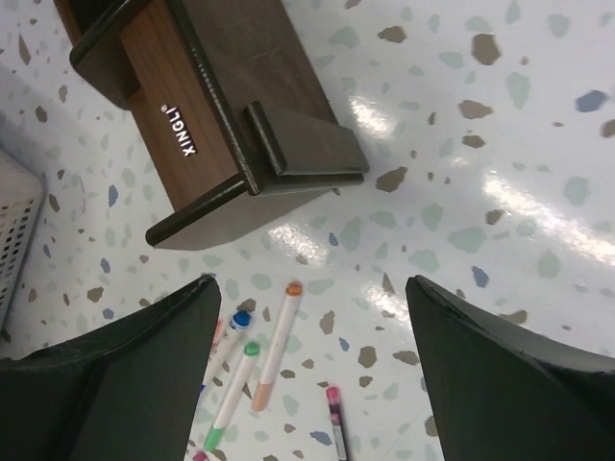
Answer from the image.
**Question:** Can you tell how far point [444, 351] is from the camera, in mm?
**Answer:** Estimated at 106 millimetres.

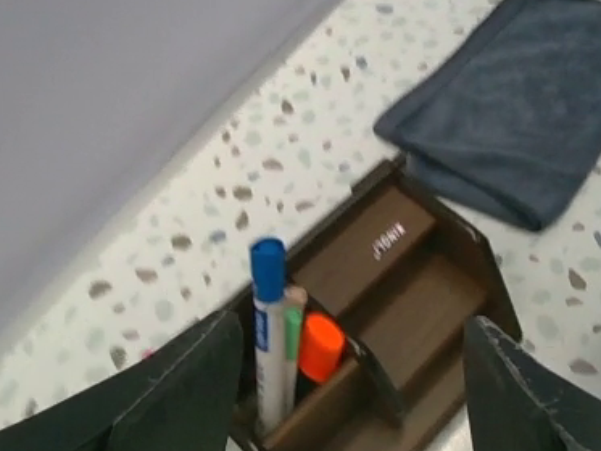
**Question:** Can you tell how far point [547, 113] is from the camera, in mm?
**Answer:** Estimated at 576 millimetres.

